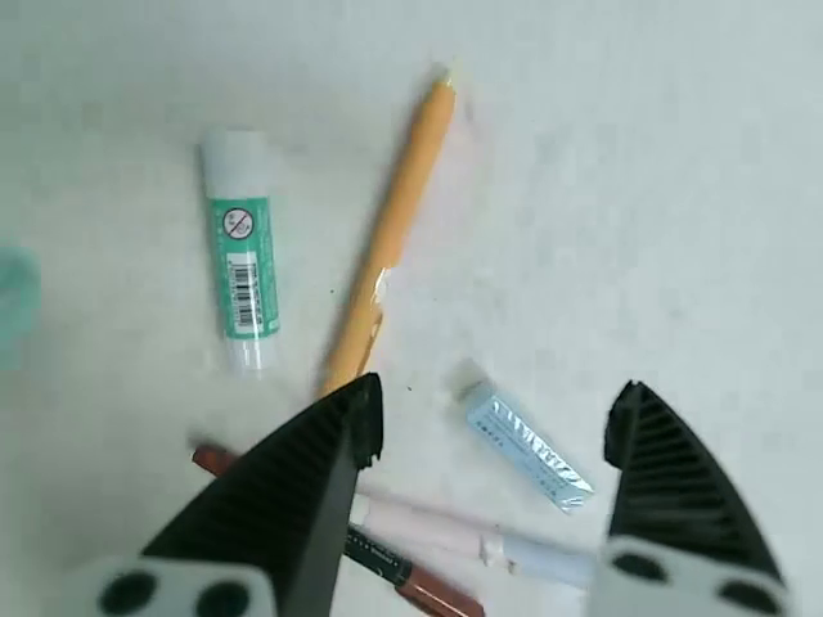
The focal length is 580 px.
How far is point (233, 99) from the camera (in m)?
0.198
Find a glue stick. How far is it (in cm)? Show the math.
Pixel: (235, 154)
Edge pixels: (233, 130), (249, 370)
Size in the image = √((249 − 233)² + (370 − 130)²) = 241 px
Physical size ≈ 8.6 cm
Distance = focal length × physical size ÷ size in the image = 580 × 8.6 ÷ 241 = 20.7 cm
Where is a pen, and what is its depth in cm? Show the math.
Pixel: (364, 318)
Edge pixels: (373, 231), (403, 242)
Size in the image = √((403 − 373)² + (242 − 231)²) = 32 px
Physical size ≈ 1.1 cm
Distance = focal length × physical size ÷ size in the image = 580 × 1.1 ÷ 32 = 19.9 cm
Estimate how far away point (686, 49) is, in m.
0.191
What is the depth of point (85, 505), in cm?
24.4
